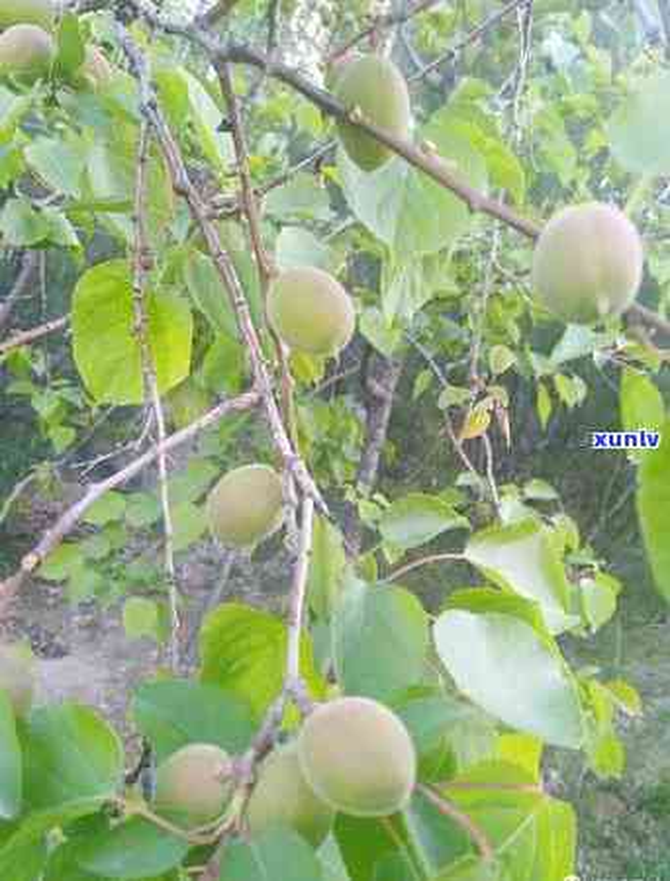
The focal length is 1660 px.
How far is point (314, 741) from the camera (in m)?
0.492
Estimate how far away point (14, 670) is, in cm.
57.3
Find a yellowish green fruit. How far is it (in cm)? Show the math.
Pixel: (357, 756)
Edges: (316, 709), (402, 807)
Span in pixels = sqrt((402 - 316)**2 + (807 - 709)**2) = 130 px
Actual span ~ 3.9 cm
Depth = focal length * actual span / span in pixels = 1660 * 3.9 / 130 = 49.8 cm
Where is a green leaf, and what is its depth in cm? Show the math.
Pixel: (510, 674)
Edges: (441, 615), (582, 735)
Span in pixels = sqrt((582 - 441)**2 + (735 - 615)**2) = 185 px
Actual span ~ 5.9 cm
Depth = focal length * actual span / span in pixels = 1660 * 5.9 / 185 = 52.9 cm
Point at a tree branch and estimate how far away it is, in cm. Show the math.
Pixel: (149, 372)
Edges: (142, 91), (177, 670)
Span in pixels = sqrt((177 - 142)**2 + (670 - 91)**2) = 580 px
Actual span ~ 25.4 cm
Depth = focal length * actual span / span in pixels = 1660 * 25.4 / 580 = 72.7 cm
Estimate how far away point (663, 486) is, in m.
0.518
